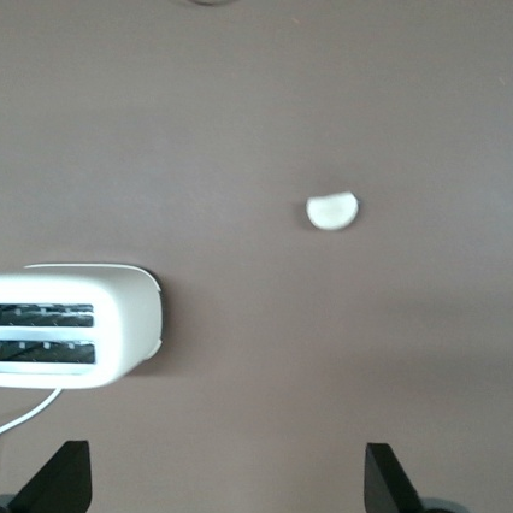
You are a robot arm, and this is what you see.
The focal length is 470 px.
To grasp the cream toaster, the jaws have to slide left.
